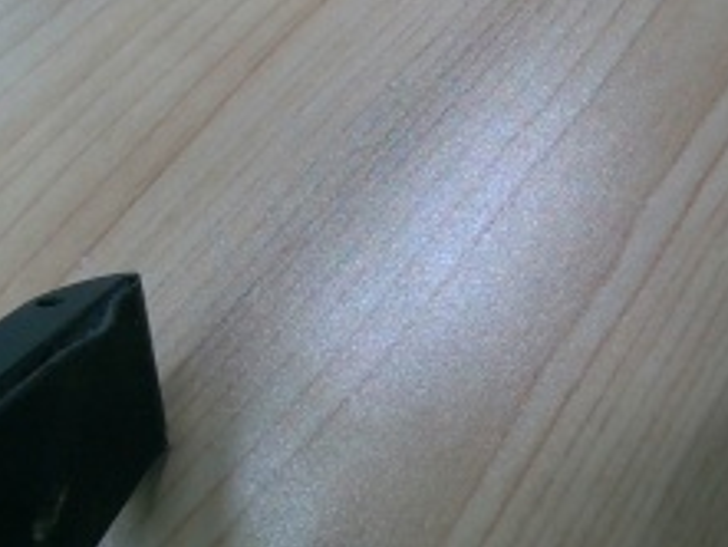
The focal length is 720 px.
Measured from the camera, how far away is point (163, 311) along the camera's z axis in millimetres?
109

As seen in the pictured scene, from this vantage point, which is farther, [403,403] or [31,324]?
[403,403]

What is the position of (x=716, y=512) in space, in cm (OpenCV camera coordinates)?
(4.6, 3.1, 8.7)

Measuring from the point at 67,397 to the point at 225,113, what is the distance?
0.06 metres

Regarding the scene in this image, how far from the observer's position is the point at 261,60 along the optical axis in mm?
127

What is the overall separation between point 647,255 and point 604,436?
0.03 metres

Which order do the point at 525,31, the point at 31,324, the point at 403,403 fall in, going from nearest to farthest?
the point at 31,324 < the point at 403,403 < the point at 525,31

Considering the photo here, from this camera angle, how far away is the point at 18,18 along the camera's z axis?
13.6 centimetres

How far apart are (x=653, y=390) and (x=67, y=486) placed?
7.2 centimetres

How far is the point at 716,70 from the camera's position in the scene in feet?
0.39

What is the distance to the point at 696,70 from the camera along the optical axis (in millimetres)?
118

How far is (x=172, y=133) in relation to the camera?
123 mm

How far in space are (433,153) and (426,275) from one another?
0.071 ft

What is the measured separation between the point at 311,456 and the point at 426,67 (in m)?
0.07

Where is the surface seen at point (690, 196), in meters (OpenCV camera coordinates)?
(0.051, -0.012, 0.107)

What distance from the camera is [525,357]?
0.325ft

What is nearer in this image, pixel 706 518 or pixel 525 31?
pixel 706 518

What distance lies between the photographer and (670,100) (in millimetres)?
116

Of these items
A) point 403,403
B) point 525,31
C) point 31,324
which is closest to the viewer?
point 31,324

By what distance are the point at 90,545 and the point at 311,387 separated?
0.114 ft

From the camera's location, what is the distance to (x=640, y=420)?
93 mm

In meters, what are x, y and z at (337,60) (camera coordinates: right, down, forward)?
(-0.004, -0.036, 0.126)

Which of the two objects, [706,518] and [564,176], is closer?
[706,518]
